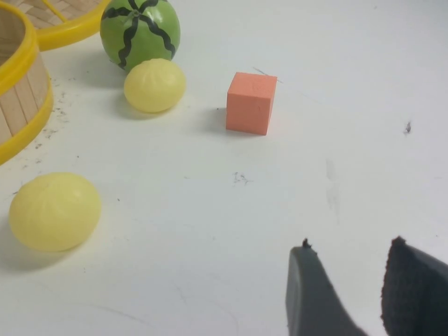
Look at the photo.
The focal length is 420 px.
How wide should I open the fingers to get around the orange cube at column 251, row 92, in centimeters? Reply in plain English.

The orange cube at column 251, row 92 is roughly 3.5 centimeters across.

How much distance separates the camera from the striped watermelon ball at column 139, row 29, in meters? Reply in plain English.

The striped watermelon ball at column 139, row 29 sits 0.365 meters from the camera.

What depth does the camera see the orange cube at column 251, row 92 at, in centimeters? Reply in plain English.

The orange cube at column 251, row 92 lies at roughly 32.3 centimeters from the camera.

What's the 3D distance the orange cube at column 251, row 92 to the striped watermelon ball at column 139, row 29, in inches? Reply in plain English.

The estimated distance from the striped watermelon ball at column 139, row 29 to the orange cube at column 251, row 92 is 4.6 inches.

